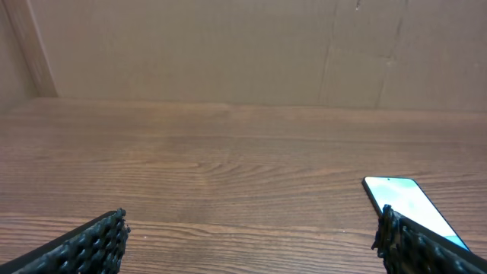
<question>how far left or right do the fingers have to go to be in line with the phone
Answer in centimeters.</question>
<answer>21.3 centimetres to the right.</answer>
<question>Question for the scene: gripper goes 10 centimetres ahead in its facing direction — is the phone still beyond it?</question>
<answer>Yes.</answer>
